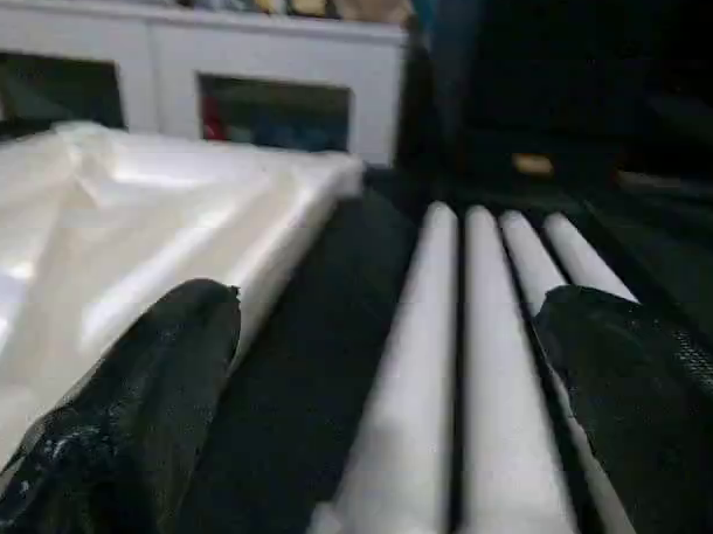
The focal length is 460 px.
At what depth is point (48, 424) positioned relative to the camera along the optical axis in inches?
2.18

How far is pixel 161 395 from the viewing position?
0.217ft

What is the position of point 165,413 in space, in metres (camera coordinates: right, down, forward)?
(-0.028, 0.021, 0.067)

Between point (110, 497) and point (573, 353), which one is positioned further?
point (573, 353)

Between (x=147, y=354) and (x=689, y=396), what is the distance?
0.251 ft

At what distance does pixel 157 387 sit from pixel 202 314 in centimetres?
1.9

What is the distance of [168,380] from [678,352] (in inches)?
2.99

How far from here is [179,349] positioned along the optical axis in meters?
0.072

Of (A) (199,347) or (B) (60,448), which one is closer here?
(B) (60,448)

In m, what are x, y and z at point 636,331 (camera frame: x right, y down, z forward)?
(0.045, 0.010, 0.074)

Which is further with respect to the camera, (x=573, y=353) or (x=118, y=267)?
(x=118, y=267)

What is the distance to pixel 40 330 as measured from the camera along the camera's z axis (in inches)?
9.25

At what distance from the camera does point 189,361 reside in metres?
0.076

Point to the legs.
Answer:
(419, 369)

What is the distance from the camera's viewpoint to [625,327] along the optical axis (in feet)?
0.248

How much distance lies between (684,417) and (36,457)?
0.269 feet

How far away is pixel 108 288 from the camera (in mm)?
272

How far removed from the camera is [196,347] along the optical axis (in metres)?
0.079
